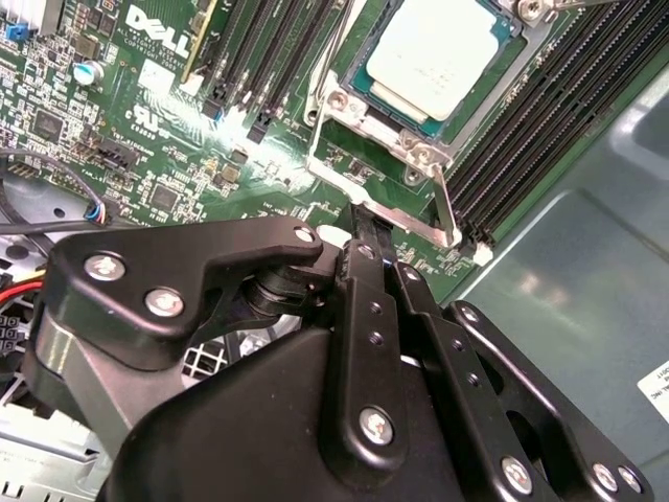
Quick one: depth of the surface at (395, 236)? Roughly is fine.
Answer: 0.22 meters.
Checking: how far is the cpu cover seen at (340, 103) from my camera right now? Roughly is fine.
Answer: 0.18 meters.
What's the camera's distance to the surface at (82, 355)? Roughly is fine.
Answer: 0.07 meters.
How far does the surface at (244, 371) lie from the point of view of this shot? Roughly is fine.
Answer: 0.07 meters.
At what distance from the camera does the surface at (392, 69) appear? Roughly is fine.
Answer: 0.17 meters.
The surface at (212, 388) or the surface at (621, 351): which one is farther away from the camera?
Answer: The surface at (621, 351).
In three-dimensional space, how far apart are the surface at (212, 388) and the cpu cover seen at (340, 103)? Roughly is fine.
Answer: 0.14 meters.
